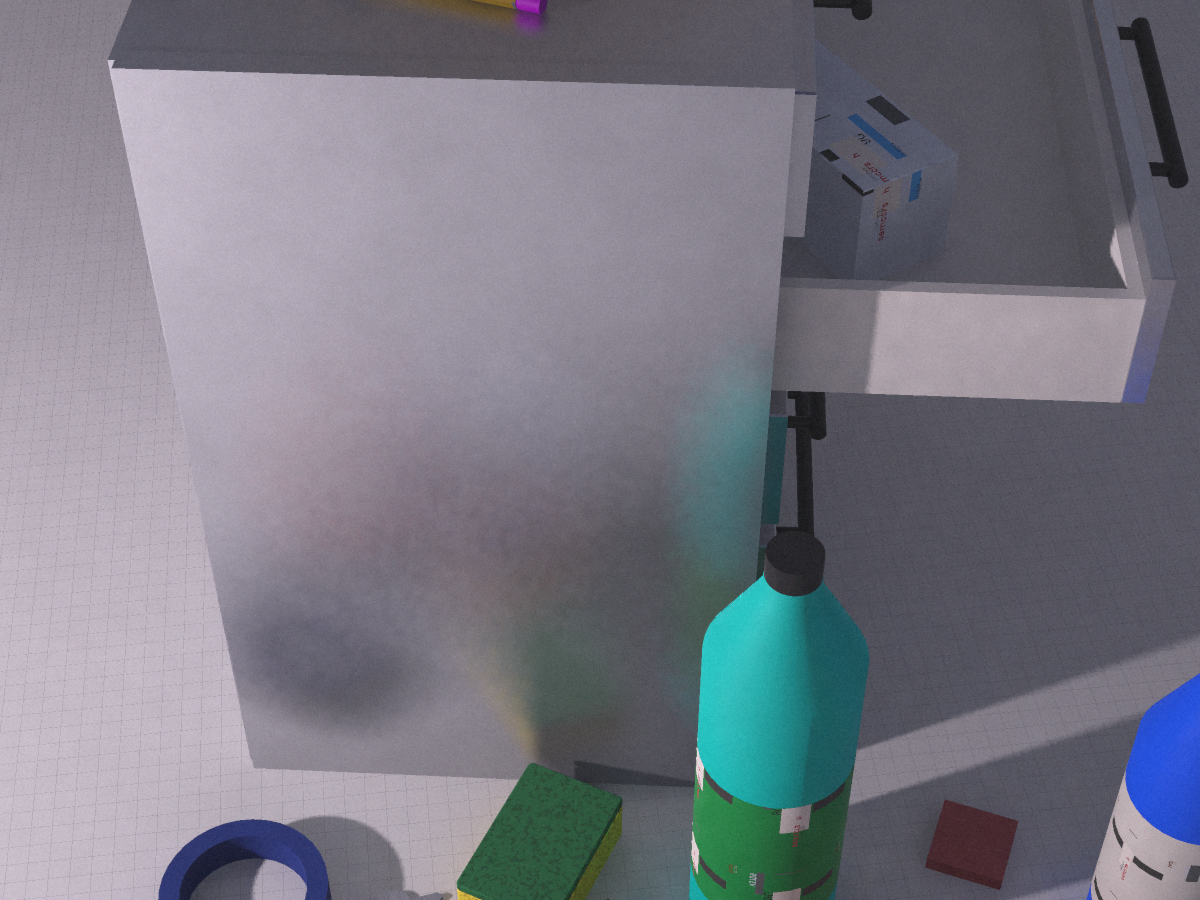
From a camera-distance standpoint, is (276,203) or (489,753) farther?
(489,753)

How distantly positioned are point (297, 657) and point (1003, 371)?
45.6 cm

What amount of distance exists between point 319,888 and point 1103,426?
69.1 centimetres

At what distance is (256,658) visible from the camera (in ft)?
3.981

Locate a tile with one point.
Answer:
(971, 844)

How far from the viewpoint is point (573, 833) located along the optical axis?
121.2 cm

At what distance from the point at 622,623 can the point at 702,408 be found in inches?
7.06

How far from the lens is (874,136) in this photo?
43.60 inches

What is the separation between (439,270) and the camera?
0.992 metres

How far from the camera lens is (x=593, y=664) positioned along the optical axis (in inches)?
47.25

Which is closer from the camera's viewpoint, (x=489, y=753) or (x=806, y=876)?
(x=806, y=876)

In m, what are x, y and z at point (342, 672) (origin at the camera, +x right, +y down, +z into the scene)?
(-0.156, 0.135, 1.218)

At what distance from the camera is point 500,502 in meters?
1.106

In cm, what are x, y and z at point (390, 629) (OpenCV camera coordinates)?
(-12.4, 10.6, 118.7)

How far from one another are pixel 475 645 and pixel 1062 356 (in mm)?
385

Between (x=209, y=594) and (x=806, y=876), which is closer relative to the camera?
(x=806, y=876)

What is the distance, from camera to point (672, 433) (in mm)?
1062

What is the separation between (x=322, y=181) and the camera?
95.7 cm
